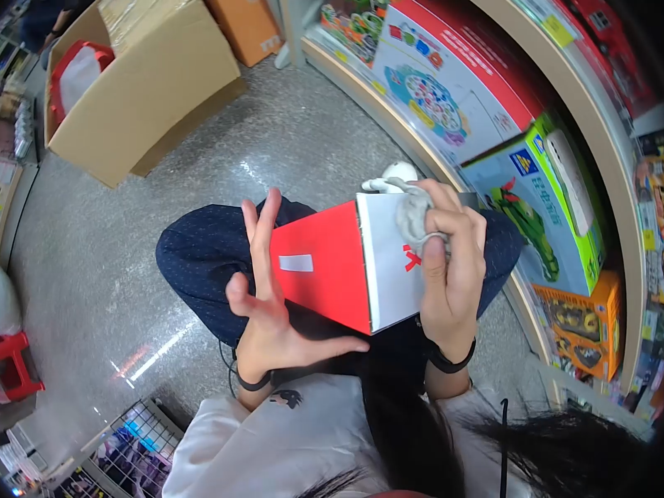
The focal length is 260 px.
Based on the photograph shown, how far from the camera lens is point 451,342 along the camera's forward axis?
0.20 m

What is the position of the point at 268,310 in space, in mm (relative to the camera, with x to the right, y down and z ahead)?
(-46, 46, 180)

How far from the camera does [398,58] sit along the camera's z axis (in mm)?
329

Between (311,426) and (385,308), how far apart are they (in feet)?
0.59

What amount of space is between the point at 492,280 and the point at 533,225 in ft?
0.43

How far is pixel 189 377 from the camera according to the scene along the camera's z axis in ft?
1.96

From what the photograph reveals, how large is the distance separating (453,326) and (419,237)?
0.08m

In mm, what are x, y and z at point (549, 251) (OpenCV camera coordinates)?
(408, 7, 345)

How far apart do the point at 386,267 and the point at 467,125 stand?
31.8cm

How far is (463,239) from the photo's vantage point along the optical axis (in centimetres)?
15.6

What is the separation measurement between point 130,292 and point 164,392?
346 millimetres

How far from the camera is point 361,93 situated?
0.51 metres

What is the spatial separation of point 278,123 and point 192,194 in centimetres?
28.6

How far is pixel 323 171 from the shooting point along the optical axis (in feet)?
1.91

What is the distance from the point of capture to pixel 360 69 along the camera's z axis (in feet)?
1.42

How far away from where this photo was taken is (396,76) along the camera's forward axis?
0.37 metres

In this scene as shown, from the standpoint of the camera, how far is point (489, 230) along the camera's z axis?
0.38m

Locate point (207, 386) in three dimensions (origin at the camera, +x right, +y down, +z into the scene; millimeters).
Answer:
(-360, 411, 604)
